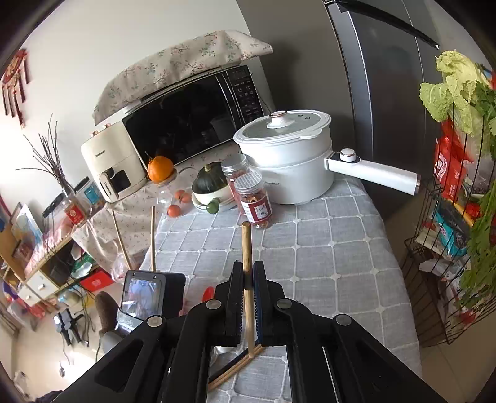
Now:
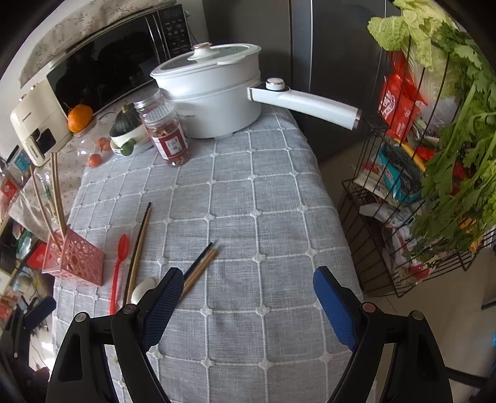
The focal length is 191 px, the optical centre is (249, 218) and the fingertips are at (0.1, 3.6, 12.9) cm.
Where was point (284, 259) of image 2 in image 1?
[358, 315]
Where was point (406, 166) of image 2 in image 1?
[458, 222]
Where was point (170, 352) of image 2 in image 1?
[245, 391]
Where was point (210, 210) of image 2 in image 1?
[295, 272]
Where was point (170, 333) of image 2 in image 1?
[250, 375]
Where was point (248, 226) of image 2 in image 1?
[329, 288]
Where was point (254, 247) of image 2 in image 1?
[334, 305]
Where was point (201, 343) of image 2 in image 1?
[278, 385]
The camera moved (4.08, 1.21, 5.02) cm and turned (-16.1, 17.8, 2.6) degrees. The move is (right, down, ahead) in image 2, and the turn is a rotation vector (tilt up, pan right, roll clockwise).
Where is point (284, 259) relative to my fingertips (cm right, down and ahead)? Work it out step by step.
Match in image 1: (358, 315)
Lens distortion: too large to triangulate
Depth by eye ≈ 24.5 cm
Right of the camera ≈ 4.6 cm
Down from the camera ≈ 5.4 cm
From the fingertips = (right, down, depth) - fingertips = (4.6, 5.4, 24.5) - (0.1, 3.6, 12.9) = (4.5, 1.8, 11.6) cm
If I closed now, would that point be between the fingertips? no
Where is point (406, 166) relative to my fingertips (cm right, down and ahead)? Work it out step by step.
Match in image 1: (458, 222)
Lens distortion: too large to triangulate
Depth by eye ≈ 20.1 cm
Right of the camera ≈ 22.8 cm
Down from the camera ≈ -7.6 cm
From the fingertips = (right, down, depth) - fingertips = (22.8, -7.6, 20.1) - (0.1, 3.6, 12.9) = (22.7, -11.2, 7.2) cm
If I closed now, would that point be between the fingertips? no
